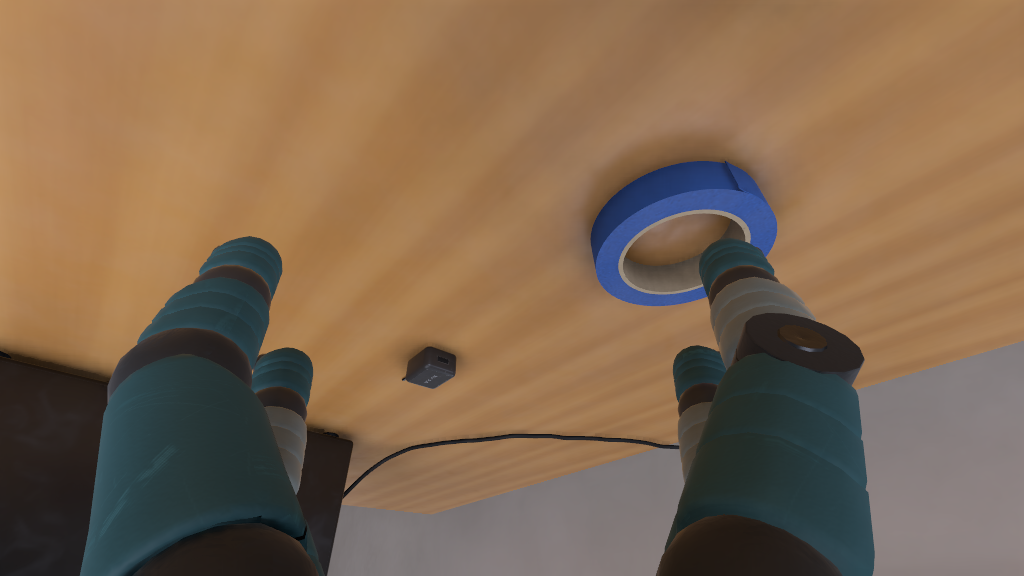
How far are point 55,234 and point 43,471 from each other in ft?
0.826

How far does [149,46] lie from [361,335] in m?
0.253

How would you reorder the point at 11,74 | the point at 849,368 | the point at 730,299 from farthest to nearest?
the point at 11,74 → the point at 730,299 → the point at 849,368

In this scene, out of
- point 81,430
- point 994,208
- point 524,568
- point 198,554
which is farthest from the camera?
point 524,568

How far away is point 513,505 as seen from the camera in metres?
1.060

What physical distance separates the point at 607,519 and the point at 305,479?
1.947 feet

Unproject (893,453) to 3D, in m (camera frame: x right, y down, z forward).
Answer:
(0.508, 0.220, 0.560)

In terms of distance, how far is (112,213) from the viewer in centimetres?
26.6

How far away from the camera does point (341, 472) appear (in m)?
0.570

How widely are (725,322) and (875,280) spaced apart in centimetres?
35.7

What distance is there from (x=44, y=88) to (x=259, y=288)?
220mm

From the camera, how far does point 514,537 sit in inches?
40.04

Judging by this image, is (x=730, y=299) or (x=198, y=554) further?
(x=730, y=299)

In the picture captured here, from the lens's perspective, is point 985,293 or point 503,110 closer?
point 503,110

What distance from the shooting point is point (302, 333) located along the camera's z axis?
1.261ft

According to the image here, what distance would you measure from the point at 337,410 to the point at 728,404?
21.64 inches

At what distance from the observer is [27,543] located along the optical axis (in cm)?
35.4

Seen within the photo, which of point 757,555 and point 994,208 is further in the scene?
point 994,208

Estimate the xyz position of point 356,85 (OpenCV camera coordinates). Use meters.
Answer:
(-0.076, -0.099, 0.205)

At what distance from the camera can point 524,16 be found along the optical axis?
0.183 meters

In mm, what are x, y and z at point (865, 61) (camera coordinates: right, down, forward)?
(170, -109, 202)

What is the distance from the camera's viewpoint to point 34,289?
0.324m

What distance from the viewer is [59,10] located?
0.581 feet
